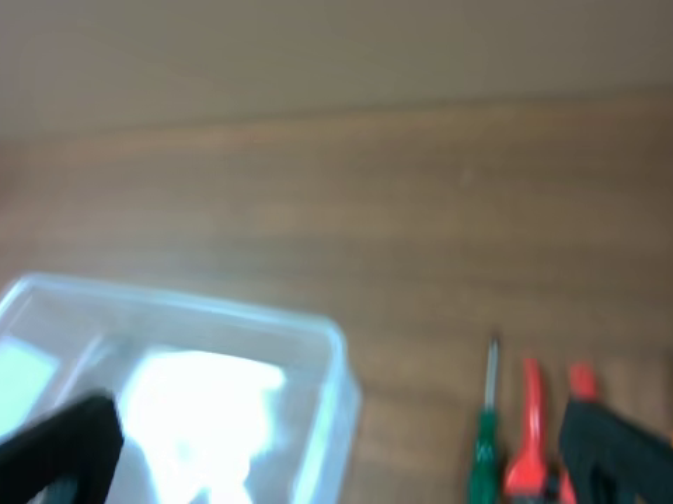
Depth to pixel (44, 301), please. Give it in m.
0.405 meters from the camera.

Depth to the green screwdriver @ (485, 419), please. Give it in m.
0.316 meters from the camera.

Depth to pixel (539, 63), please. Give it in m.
0.454 meters from the camera.

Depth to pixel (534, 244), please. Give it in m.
0.389 meters from the camera.

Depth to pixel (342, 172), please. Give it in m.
0.503 meters from the camera.

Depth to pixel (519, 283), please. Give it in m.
0.373 meters from the camera.

